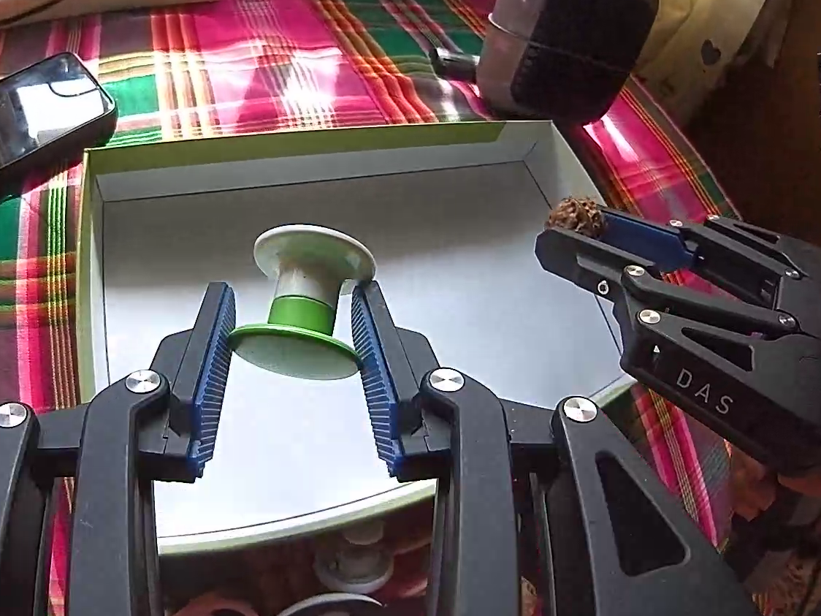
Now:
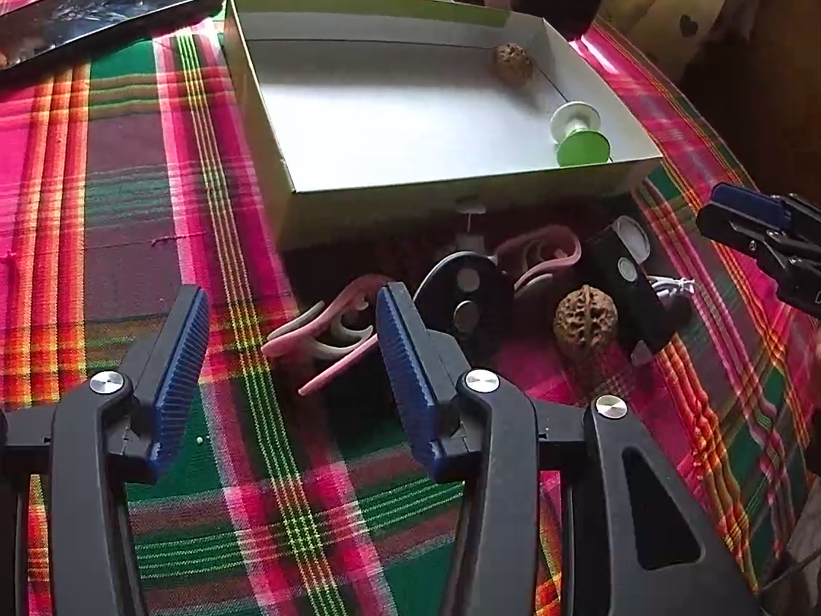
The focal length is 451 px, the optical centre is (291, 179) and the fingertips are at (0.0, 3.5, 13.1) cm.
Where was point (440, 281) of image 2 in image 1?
out of view
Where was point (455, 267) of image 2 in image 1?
[318, 610]
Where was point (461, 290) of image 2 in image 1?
out of view
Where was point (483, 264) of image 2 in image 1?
[356, 607]
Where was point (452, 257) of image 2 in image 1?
[316, 601]
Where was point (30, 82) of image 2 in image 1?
out of view
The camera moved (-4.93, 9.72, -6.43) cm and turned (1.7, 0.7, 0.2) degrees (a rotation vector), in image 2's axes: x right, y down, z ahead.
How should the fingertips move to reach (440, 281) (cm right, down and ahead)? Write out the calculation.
Match in image 1: out of view, so can't triangulate
Depth ≈ 14.4 cm
Right of the camera ≈ 5.0 cm
Down from the camera ≈ 3.4 cm
Offset = (right, down, depth) − fingertips = (5.0, 3.4, 14.4) − (0.0, 3.5, 13.1) = (5.0, -0.1, 1.3) cm
Would the fingertips close on that exact spot? no
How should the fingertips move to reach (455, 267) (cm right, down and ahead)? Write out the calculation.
Match in image 1: (318, 610)
Lens distortion: too large to triangulate
Depth ≈ 14.5 cm
Right of the camera ≈ 5.6 cm
Down from the camera ≈ 3.0 cm
Offset = (right, down, depth) − fingertips = (5.6, 3.0, 14.5) − (0.0, 3.5, 13.1) = (5.6, -0.5, 1.4) cm
Would the fingertips close on that exact spot? no
